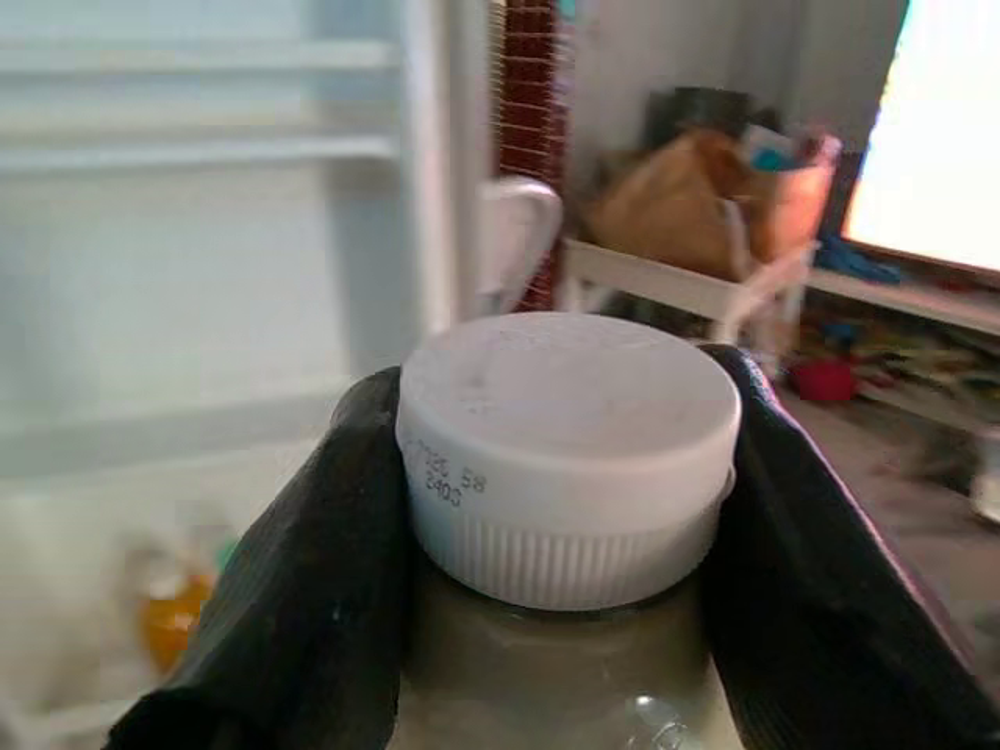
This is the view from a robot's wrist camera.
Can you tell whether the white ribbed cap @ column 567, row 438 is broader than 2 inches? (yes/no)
No.
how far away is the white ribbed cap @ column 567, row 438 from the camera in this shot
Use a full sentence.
Measured from the camera, the white ribbed cap @ column 567, row 438 is 6.0 centimetres away.
